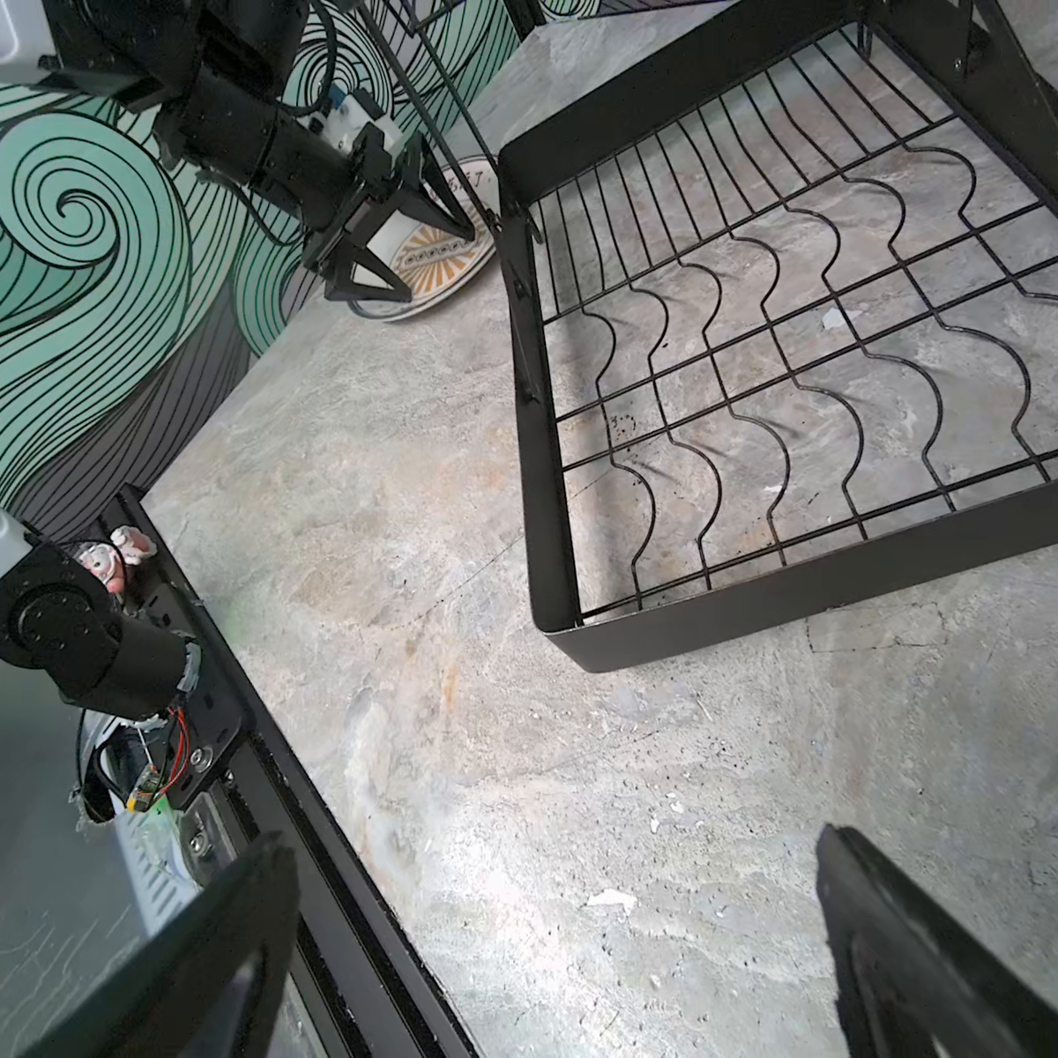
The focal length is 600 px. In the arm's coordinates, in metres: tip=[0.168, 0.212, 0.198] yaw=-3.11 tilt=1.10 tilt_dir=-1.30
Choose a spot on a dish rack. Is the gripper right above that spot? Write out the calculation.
Dish rack: pixel (896, 339)
Where the gripper would land: (746, 905)
Error right in the picture: about 0.124 m
Error up in the picture: about 0.240 m
Picture right, in the arm's axes = (cos(yaw), sin(yaw)) = (cos(-3.11), sin(-3.11)) = (-1.000, -0.032)
Picture up, in the arm's axes = (-sin(yaw), cos(yaw)) = (0.032, -1.000)
Move = error right * picture right + error up * picture up = 0.124 * (-1.000, -0.032) + 0.240 * (0.032, -1.000) = (-0.116, -0.244) m
Target = tip + move = (0.168, 0.212) + (-0.116, -0.244) = (0.052, -0.032) m
Length of the move = sqrt((-0.116)^2 + (-0.244)^2) = 0.270 m
Lined up (within 0.02 m)? 0.270 >= 0.02, so no
